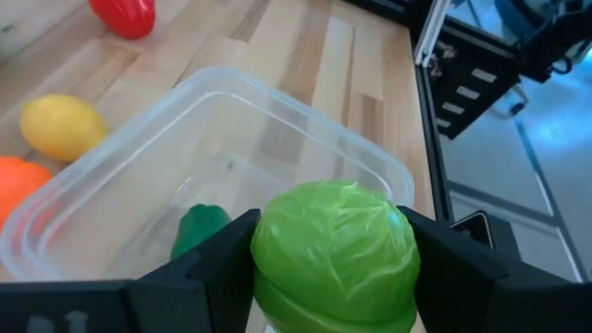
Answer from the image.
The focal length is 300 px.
1. From the camera's view, does the gripper sit left or right of the lemon?
right
2. Would the fingertips go beyond being level with the lemon if the gripper moved 10cm the way it points?
yep
3. Should the lemon go down or up in the frame in order to reach the round green cabbage-like toy?
down
